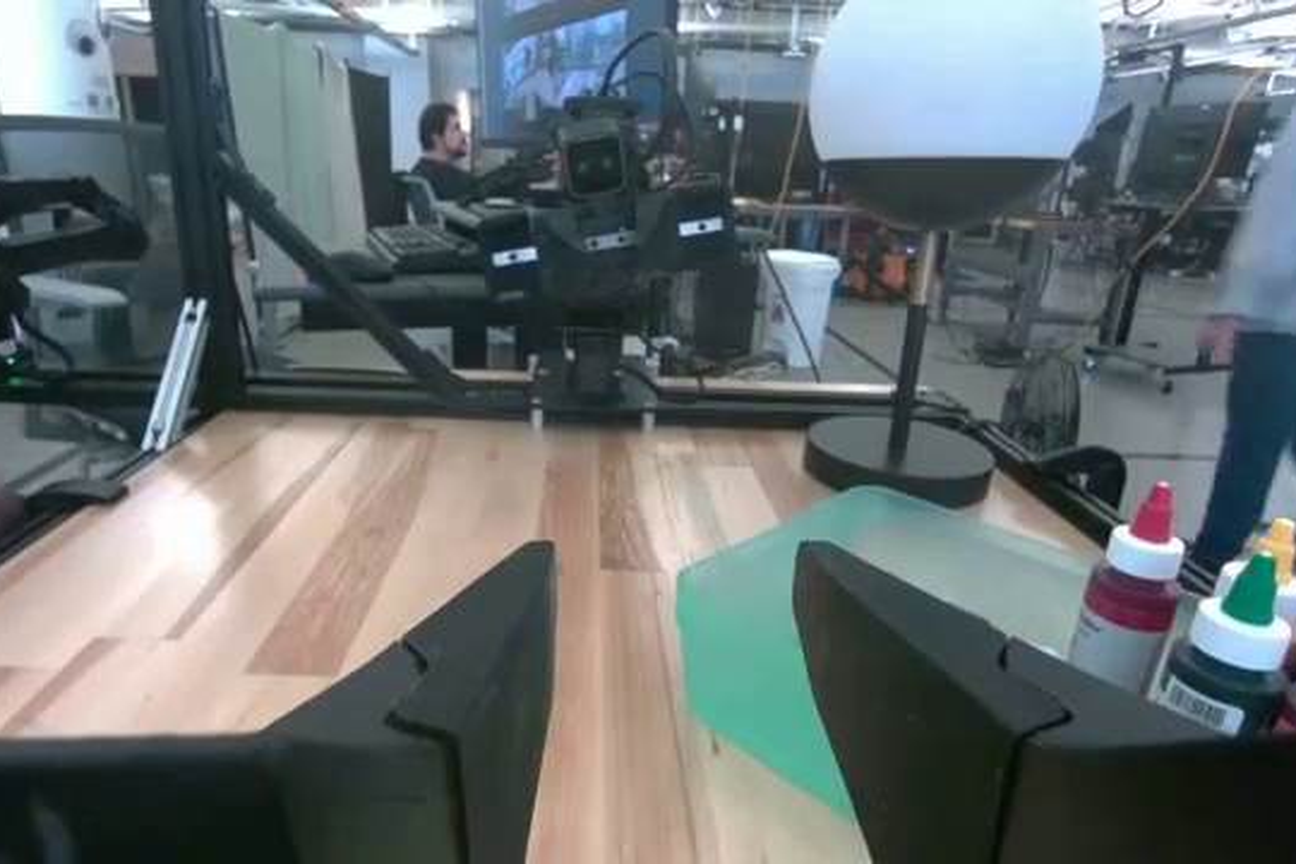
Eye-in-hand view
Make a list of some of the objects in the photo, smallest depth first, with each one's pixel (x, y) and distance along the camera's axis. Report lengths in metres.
1. food coloring bottle: [1227, 675]; 0.279 m
2. translucent green plastic container: [747, 680]; 0.331 m
3. food coloring bottle: [1131, 603]; 0.339 m
4. white globe lamp: [930, 116]; 0.532 m
5. computer monitor: [536, 56]; 1.143 m
6. black fan: [1040, 409]; 2.338 m
7. computer monitor: [1177, 145]; 4.295 m

